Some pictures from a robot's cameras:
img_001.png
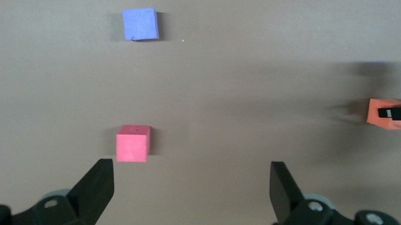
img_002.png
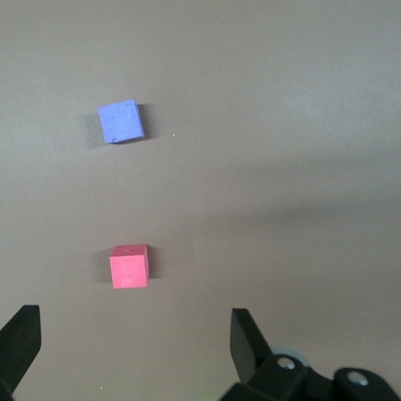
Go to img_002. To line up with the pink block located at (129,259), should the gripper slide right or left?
left
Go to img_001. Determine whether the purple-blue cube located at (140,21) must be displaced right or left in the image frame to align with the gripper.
right
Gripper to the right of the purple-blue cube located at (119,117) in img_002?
Yes
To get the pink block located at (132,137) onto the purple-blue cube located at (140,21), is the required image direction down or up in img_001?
up
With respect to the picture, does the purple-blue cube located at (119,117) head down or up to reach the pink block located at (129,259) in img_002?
down
